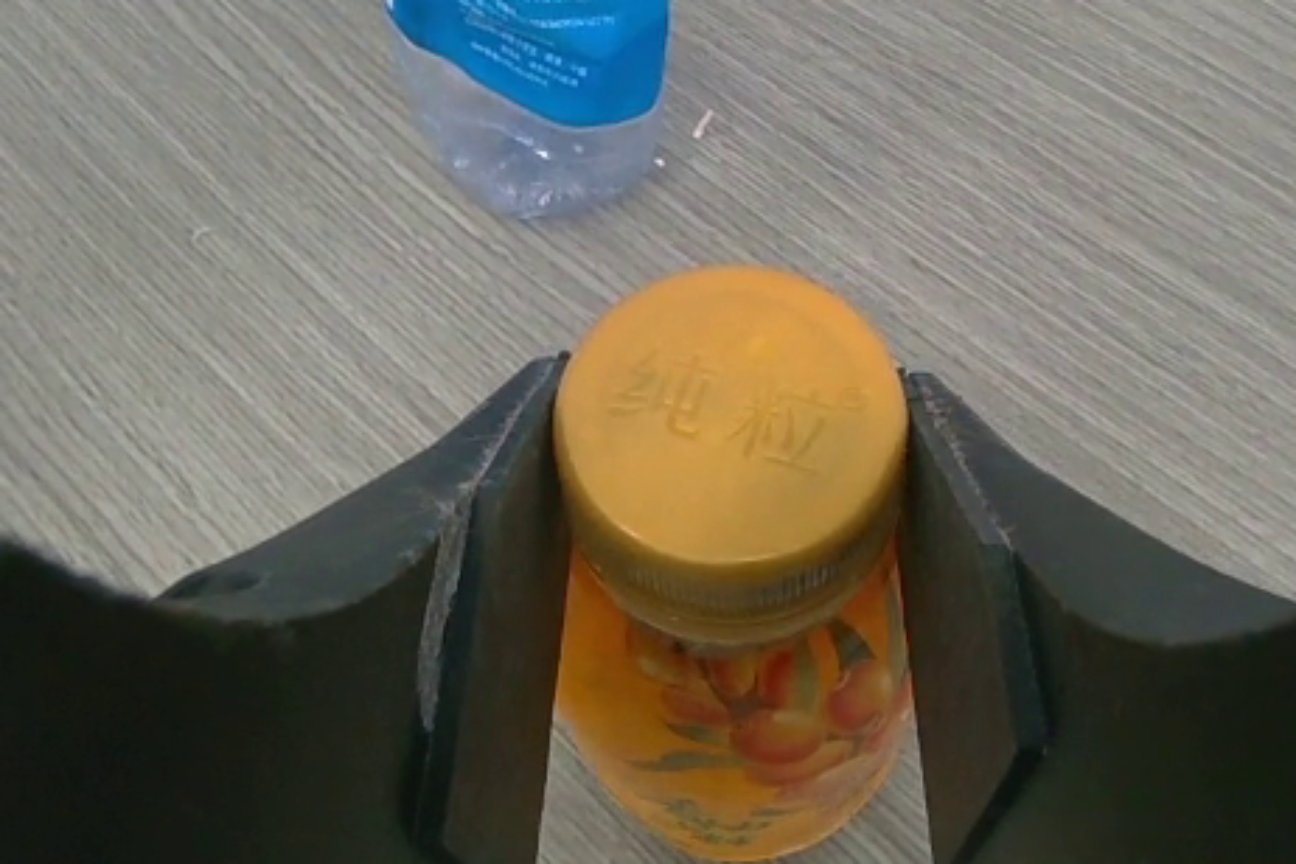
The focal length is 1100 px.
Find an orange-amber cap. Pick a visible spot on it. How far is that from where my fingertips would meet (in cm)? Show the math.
Where the fingertips would meet: at (737, 403), depth ≈ 14.9 cm
Orange-amber cap: at (733, 399), depth ≈ 11.9 cm
Forward = object depth - fingertip depth = 11.9 - 14.9 = -3.0 cm
Right of the fingertips ≈ 0.0 cm
Down from the fingertips ≈ -0.4 cm
Distance = √(forward² + right² + down²) = √((-3.0)² + 0.0² + (-0.4)²) = 3.0 cm
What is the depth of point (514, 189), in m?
0.26
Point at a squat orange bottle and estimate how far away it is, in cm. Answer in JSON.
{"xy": [733, 694], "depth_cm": 13.0}
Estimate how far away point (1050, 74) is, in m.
0.31
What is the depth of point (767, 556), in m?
0.11
